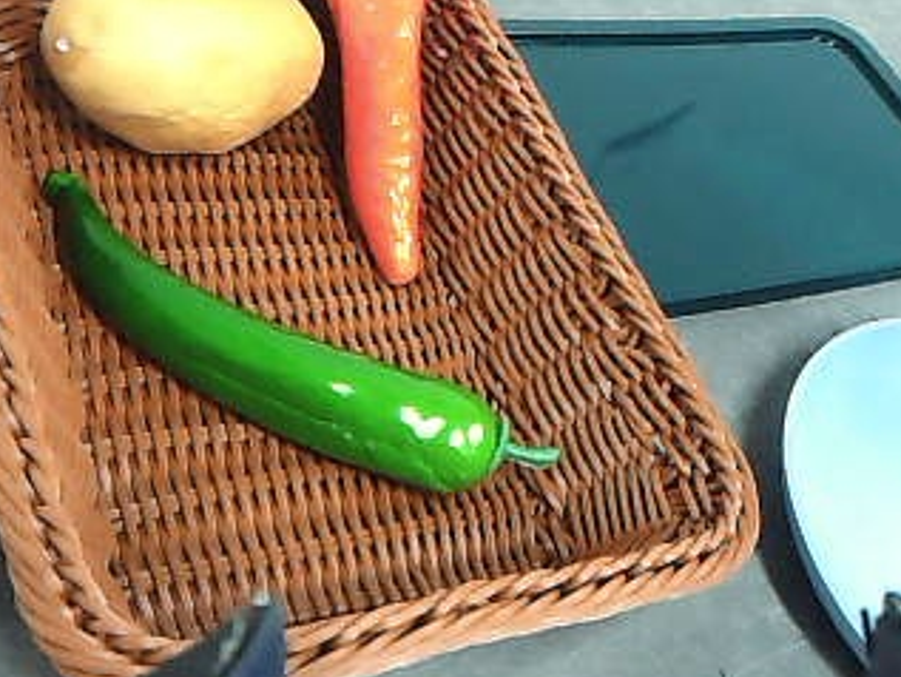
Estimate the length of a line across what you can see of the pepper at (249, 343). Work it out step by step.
Actual size ~ 14.3 cm
Edge pixels: (58, 239), (487, 474)
Size in pixels = sqrt((487 - 58)**2 + (474 - 239)**2) = 489 px
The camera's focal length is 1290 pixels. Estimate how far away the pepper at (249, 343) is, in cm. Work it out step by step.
Distance from the camera = focal length * actual size / size in pixels = 1290 * 14.3 / 489 = 37.7 cm
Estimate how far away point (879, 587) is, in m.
0.45
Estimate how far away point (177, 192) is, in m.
0.42
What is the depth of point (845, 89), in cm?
64.0
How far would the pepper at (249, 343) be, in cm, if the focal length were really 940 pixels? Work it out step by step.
Distance from the camera = focal length * actual size / size in pixels = 940 * 14.3 / 489 = 27.5 cm
